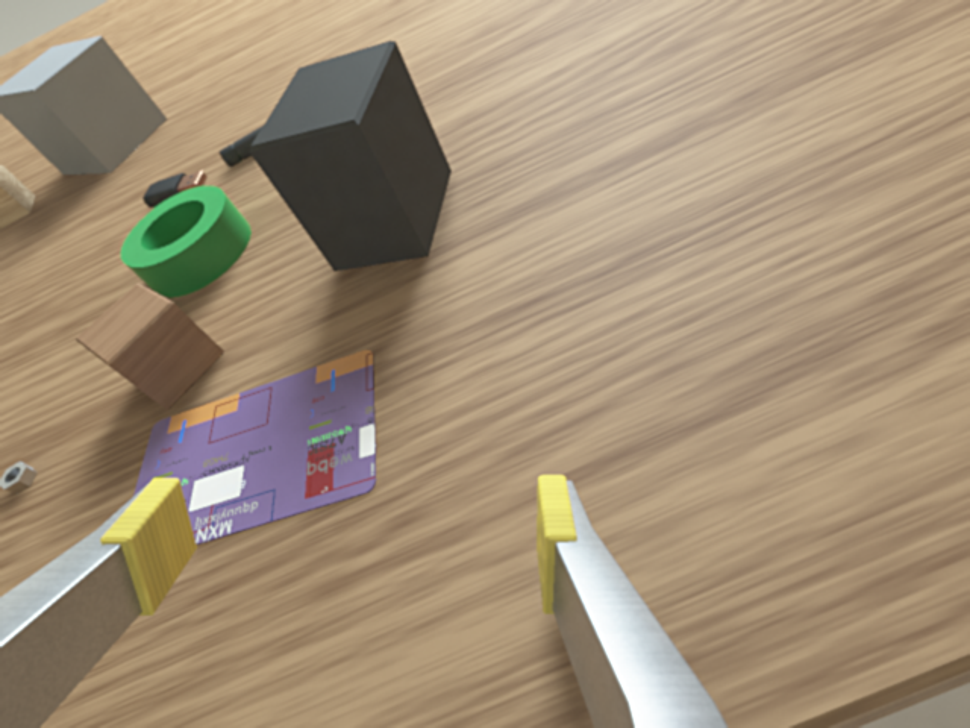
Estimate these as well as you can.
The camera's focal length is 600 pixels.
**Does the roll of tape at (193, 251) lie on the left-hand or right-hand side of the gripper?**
Left!

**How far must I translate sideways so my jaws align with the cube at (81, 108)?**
Probably 21.7 cm to the left.

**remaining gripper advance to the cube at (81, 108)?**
Close to 28.1 cm.

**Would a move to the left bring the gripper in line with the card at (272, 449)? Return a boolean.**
True

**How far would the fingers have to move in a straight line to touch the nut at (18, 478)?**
It measures 16.3 cm.

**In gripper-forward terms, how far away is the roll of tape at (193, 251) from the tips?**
Approximately 14.0 cm.

